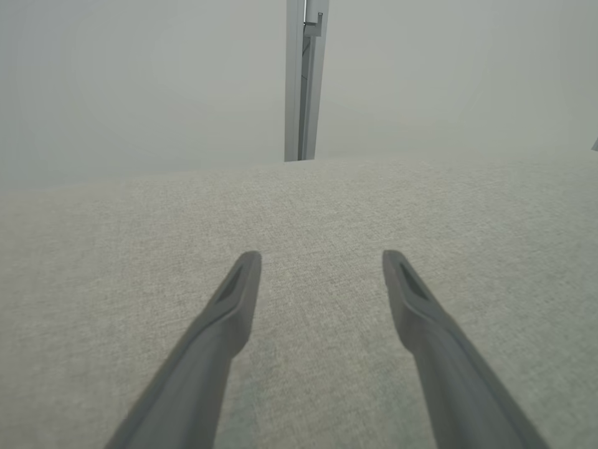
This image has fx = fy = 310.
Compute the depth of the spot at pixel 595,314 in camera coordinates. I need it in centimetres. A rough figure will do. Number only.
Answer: 14
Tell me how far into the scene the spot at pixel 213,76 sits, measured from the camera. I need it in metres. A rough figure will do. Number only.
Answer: 0.49
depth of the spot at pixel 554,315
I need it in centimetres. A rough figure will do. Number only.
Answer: 14
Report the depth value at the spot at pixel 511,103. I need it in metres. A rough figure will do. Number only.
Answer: 0.68
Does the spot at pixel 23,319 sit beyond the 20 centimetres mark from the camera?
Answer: No
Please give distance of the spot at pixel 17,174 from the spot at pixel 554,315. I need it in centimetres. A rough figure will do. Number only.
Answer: 67
